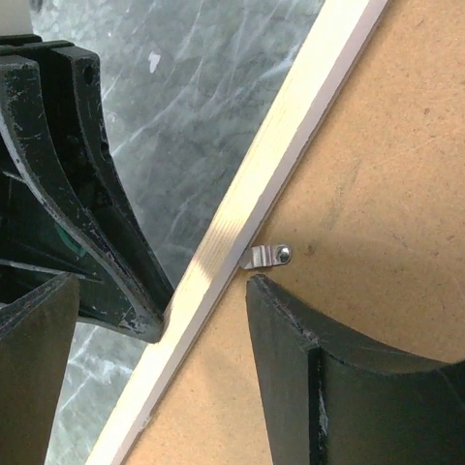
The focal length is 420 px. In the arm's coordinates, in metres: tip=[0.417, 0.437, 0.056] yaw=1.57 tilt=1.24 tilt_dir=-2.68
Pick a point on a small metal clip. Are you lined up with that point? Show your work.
Small metal clip: pixel (268, 256)
Going straight down, the gripper lands at: (209, 284)
Gap right in the picture ≈ 0.023 m
Gap up in the picture ≈ 0.009 m
Picture right, in the arm's axes = (cos(yaw), sin(yaw)) = (cos(1.57), sin(1.57)) = (0.001, 1.000)
Picture up, in the arm's axes = (-sin(yaw), cos(yaw)) = (-1.000, 0.001)
Move = gap right · picture right + gap up · picture up = 0.023 · (0.001, 1.000) + 0.009 · (-1.000, 0.001) = (-0.009, 0.023) m
Goal = tip + move = (0.417, 0.437) + (-0.009, 0.023) = (0.408, 0.460) m
Length of the move = √((-0.009)² + 0.023²) = 0.025 m
Lined up (within 0.02 m)? 0.025 ≥ 0.02, so no
